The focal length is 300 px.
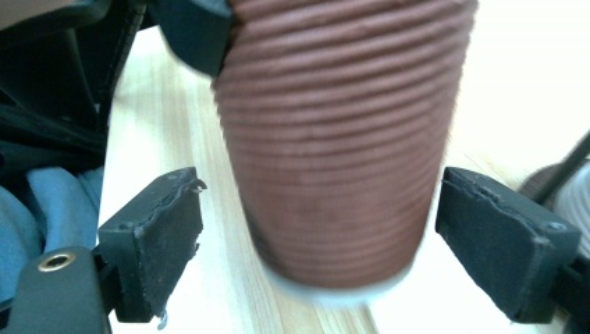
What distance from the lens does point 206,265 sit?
0.645 ft

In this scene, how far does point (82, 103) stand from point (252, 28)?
0.396 m

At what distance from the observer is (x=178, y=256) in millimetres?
78

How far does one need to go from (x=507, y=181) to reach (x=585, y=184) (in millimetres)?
51

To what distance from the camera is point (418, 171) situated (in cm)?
8.0

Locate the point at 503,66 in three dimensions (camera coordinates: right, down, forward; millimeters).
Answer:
(183, -89, 262)

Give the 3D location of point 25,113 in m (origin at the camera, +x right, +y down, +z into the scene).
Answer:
(-0.235, -0.048, 0.263)

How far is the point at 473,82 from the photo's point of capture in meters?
0.255

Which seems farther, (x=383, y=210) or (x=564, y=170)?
(x=564, y=170)

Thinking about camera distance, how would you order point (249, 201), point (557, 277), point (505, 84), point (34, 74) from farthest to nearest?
point (34, 74) > point (505, 84) > point (249, 201) > point (557, 277)

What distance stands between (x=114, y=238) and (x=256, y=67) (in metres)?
0.047

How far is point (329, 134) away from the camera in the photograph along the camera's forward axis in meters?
0.069

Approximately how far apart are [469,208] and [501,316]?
0.115 m

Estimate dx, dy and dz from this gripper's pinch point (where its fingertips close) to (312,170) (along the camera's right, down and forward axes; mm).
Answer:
(-4, -8, -37)

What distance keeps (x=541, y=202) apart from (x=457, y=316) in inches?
2.99

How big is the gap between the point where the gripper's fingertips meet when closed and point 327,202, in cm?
3.3

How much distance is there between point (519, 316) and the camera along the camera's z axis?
0.219ft

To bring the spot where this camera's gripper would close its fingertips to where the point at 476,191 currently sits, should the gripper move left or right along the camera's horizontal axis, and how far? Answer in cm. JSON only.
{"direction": "right", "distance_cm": 3.9}

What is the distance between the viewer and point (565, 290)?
60mm

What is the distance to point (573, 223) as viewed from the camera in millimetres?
149

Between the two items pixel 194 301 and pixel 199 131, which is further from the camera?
pixel 199 131

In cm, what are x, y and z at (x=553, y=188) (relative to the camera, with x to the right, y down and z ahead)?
(13.1, 1.0, 15.1)

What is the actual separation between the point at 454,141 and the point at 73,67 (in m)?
0.392

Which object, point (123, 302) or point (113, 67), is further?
point (113, 67)

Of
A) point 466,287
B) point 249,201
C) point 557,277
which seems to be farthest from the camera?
point 466,287

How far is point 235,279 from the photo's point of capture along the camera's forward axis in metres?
0.188

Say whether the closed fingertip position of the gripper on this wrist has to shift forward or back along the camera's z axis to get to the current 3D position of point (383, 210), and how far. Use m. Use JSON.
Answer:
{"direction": "back", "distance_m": 0.031}
